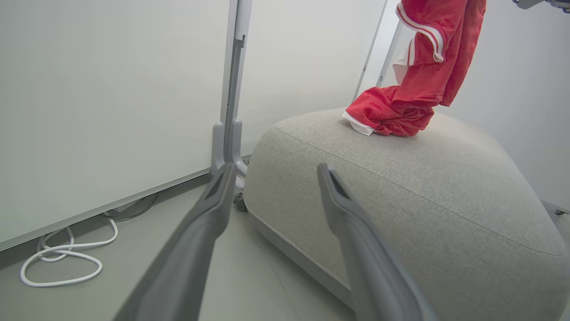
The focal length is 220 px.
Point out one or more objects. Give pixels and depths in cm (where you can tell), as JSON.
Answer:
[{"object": "pale wall panel", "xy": [111, 89], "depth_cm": 42.7}, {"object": "white cable", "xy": [62, 263]}, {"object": "grey seat", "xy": [401, 191], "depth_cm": 32.7}]

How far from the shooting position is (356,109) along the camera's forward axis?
0.448 metres

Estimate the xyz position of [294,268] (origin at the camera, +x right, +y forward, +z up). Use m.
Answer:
(0.025, 0.546, -0.290)

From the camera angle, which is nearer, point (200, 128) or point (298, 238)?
point (298, 238)

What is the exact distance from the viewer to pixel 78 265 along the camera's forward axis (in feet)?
1.464

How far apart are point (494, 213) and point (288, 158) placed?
12.71 inches

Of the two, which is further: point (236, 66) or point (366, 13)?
point (366, 13)

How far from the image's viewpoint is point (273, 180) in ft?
1.507

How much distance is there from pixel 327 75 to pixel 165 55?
77.2cm

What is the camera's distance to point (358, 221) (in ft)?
0.228

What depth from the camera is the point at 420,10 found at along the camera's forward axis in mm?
374

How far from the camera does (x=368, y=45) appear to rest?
128.3 centimetres

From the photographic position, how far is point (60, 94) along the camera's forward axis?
36.8cm

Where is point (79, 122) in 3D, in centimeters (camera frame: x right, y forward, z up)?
(-39.8, 40.7, 6.1)

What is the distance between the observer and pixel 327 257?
407mm

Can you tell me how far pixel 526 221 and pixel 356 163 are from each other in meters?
0.240

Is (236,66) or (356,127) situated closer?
(356,127)

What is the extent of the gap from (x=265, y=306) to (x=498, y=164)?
0.567 meters
